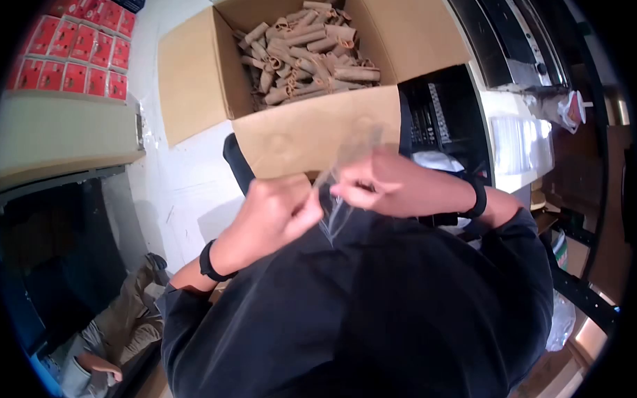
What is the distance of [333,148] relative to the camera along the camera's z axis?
0.41 m

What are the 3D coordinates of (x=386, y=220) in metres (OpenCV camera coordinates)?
(0.109, 0.035, 0.333)

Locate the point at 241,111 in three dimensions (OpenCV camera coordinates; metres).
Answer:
(-0.197, -0.225, 0.491)

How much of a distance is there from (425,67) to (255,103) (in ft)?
1.50

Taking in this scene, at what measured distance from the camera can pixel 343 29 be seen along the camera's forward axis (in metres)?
0.38

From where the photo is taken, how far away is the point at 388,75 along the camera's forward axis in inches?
14.81

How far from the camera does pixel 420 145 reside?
2.429 ft

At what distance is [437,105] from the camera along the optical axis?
0.79 m

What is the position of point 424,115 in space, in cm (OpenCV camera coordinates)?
(36.7, -28.7, 63.5)

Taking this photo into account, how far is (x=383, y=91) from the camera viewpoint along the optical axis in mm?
353

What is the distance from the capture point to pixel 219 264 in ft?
0.82

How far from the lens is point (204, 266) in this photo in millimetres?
257

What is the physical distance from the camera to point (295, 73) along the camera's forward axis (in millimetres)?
465
